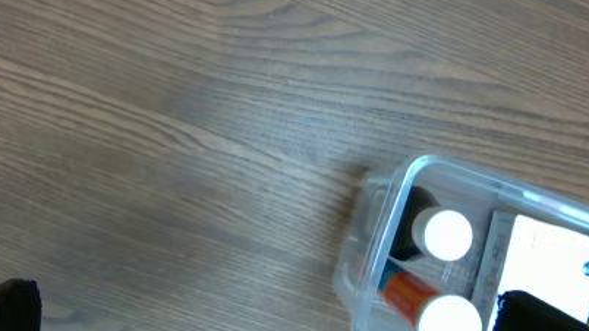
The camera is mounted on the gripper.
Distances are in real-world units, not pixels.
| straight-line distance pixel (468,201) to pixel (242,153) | 19.5cm |
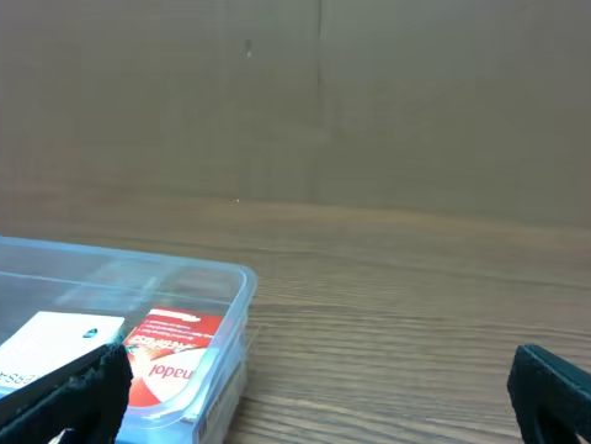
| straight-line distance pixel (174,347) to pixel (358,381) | 15.1cm |
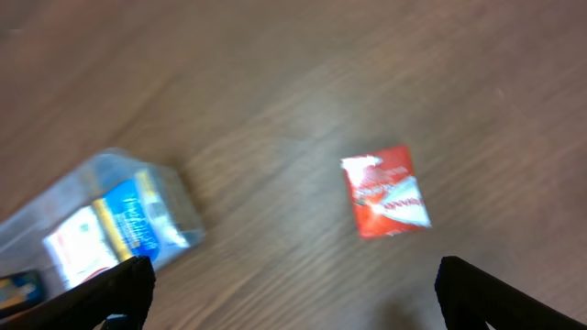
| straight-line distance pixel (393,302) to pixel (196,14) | 44.2cm |
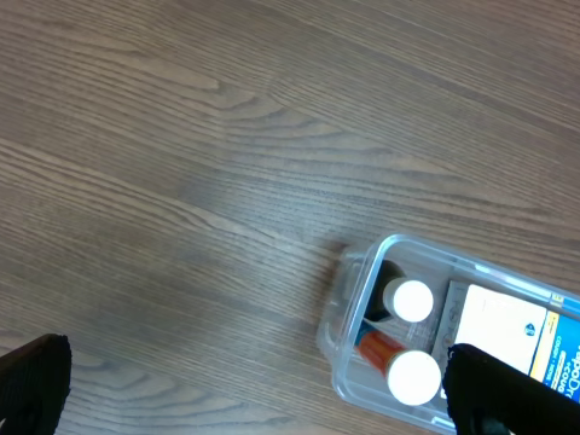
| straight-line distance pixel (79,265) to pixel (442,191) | 36.4cm |
